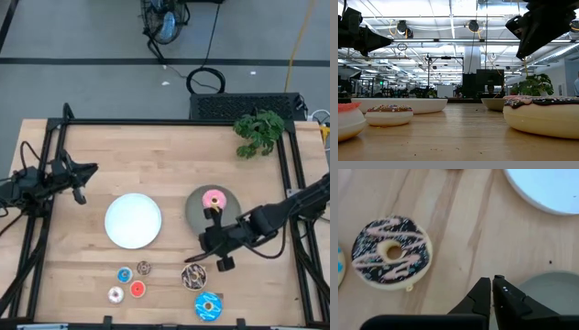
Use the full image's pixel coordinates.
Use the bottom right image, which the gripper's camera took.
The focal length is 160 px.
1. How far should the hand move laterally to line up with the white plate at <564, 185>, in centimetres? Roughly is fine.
Something like 13 cm to the right.
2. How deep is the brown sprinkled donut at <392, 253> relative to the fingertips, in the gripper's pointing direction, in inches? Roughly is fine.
About 3 in.
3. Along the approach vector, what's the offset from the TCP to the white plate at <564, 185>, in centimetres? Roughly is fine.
It's 18 cm.
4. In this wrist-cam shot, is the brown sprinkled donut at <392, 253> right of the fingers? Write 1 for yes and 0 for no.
0
